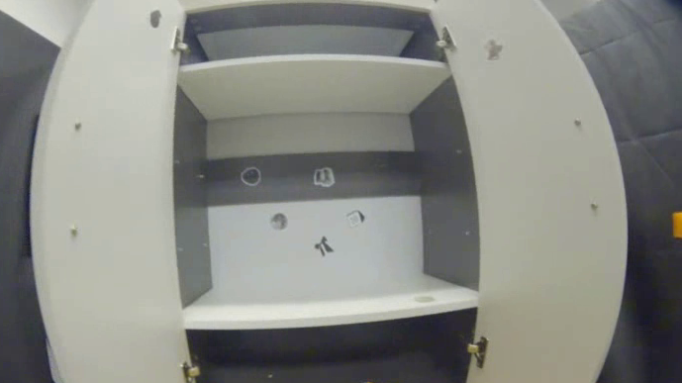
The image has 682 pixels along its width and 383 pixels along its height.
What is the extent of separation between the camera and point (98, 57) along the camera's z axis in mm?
221

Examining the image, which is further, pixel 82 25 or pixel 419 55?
pixel 419 55

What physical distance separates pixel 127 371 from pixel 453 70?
69.7cm

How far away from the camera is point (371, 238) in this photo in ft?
2.402

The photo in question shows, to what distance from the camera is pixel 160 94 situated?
386mm

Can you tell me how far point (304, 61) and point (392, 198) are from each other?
409 mm

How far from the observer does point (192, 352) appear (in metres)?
0.398

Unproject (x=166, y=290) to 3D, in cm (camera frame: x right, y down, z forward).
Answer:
(-22.9, 14.6, 35.3)

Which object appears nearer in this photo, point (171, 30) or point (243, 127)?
point (171, 30)

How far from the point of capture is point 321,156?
727mm

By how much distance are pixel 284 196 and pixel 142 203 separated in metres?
0.396

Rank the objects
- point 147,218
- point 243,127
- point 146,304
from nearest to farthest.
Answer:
point 146,304
point 147,218
point 243,127

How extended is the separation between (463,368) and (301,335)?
365mm

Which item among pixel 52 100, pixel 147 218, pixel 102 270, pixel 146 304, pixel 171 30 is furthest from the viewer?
pixel 171 30

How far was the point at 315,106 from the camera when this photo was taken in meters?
0.701

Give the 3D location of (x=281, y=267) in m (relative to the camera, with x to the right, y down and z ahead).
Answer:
(-0.132, 0.195, 0.683)

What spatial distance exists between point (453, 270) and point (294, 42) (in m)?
0.654

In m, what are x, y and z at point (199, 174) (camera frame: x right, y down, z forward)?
(-0.296, -0.047, 0.622)

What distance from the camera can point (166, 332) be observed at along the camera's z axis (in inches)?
12.87

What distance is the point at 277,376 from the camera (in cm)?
52.5

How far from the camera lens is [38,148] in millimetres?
156

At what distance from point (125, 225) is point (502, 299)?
20.06 inches

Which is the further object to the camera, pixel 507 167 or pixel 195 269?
pixel 195 269
